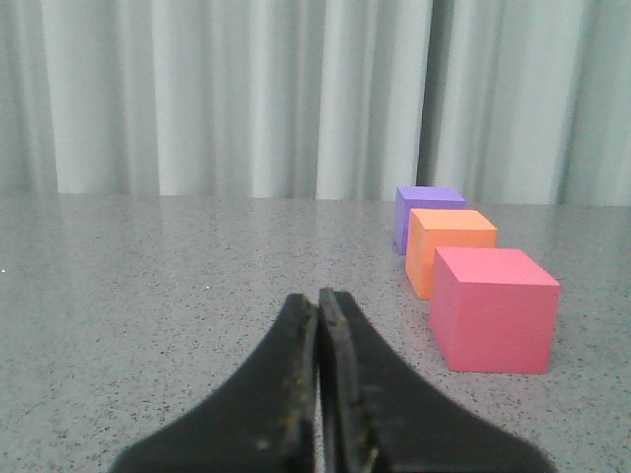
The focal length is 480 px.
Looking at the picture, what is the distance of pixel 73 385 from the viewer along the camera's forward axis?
27.8 centimetres

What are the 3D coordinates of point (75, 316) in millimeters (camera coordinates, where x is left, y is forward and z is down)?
(176, 356, 75)

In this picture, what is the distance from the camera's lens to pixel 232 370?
0.969 ft

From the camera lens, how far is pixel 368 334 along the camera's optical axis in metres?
0.095

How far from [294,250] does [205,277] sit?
0.106 meters

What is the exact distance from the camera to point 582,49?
2.227 ft

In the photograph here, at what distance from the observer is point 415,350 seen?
0.325m

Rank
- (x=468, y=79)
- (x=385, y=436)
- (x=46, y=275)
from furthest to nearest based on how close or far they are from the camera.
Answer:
(x=468, y=79)
(x=46, y=275)
(x=385, y=436)

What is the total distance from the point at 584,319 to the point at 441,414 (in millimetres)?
361

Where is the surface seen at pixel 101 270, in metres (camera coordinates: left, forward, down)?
(0.194, 0.439, 0.050)

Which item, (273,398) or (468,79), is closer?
(273,398)

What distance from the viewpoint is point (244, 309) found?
0.371 metres

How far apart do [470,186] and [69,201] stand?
582mm

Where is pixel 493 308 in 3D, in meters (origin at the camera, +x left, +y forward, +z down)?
(-0.106, 0.291, 0.056)

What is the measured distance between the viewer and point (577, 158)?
747mm

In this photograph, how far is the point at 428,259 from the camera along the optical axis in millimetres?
390

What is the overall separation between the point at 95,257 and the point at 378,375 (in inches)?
17.64

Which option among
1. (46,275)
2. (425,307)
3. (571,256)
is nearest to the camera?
(425,307)

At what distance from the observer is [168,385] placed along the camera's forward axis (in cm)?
28.0

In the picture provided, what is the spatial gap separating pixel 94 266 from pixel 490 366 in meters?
0.347

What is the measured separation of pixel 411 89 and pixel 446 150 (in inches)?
4.06

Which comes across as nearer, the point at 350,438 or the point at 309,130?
the point at 350,438

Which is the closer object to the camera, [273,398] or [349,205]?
[273,398]
